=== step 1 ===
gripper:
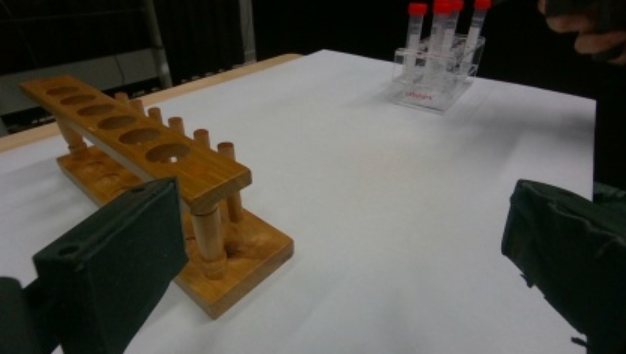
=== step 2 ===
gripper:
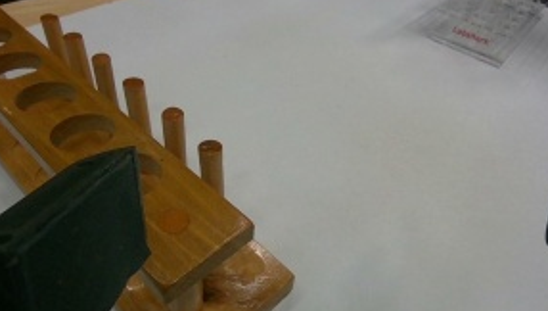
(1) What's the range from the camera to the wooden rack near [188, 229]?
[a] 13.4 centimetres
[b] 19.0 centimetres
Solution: a
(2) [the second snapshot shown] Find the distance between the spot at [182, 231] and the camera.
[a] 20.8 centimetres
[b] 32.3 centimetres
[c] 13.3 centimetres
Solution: c
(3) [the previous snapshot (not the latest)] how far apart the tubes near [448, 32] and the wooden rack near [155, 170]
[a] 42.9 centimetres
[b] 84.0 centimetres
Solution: a
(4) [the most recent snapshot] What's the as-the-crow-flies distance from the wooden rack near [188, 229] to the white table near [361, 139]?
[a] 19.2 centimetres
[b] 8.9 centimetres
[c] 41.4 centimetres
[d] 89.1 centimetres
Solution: a
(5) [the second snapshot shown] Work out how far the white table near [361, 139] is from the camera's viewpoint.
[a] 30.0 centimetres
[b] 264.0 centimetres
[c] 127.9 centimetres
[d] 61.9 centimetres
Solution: a
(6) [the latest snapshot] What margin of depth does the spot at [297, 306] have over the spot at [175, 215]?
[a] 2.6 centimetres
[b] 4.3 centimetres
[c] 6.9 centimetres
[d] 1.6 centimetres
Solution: c
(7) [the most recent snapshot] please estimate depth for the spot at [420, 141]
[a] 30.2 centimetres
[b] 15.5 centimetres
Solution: a
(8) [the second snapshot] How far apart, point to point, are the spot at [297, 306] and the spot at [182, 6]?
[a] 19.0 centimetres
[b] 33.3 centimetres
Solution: b
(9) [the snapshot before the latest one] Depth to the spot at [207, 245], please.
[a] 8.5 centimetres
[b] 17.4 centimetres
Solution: b
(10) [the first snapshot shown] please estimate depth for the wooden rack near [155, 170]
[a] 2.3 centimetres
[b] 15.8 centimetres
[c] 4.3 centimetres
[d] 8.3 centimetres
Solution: b
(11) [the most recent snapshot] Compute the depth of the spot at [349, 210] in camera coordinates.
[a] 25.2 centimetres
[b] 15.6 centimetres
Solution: a
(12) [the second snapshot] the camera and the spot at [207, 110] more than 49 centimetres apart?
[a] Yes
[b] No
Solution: b
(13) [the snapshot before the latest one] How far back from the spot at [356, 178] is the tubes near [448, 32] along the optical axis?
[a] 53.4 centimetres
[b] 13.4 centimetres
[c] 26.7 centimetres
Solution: b
